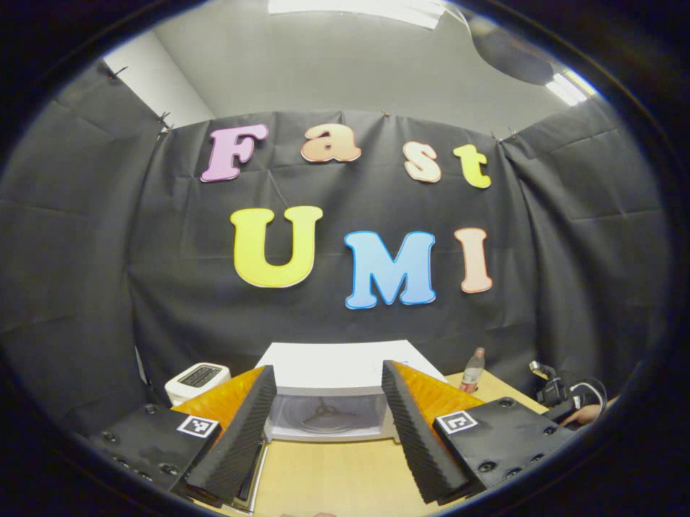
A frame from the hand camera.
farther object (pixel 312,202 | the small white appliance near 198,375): pixel 312,202
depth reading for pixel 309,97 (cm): 177.5
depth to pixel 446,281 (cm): 85.8
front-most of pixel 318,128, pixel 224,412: pixel 224,412
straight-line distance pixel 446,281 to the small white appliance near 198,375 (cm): 95.2
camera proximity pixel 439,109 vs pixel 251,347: pixel 251,347
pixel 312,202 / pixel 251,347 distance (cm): 65.5
